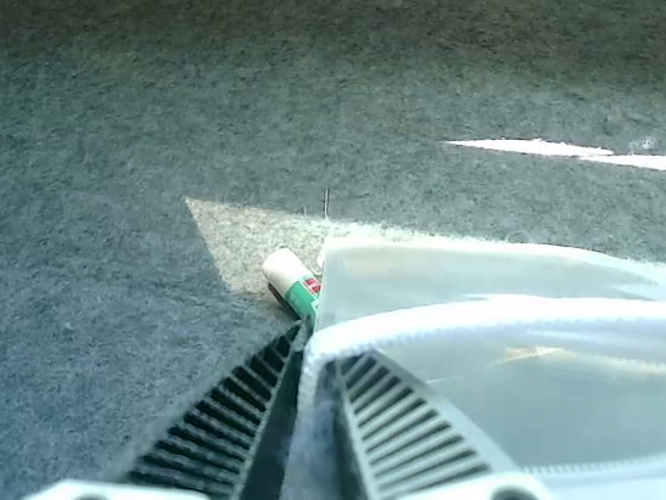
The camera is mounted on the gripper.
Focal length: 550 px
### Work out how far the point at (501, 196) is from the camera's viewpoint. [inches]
I'd say 12.9 inches.

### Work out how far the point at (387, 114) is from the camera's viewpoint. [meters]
About 0.361 meters from the camera.

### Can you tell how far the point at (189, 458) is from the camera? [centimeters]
The depth is 9.1 centimeters.

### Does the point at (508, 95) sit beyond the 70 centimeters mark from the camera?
No.

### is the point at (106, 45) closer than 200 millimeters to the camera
No.

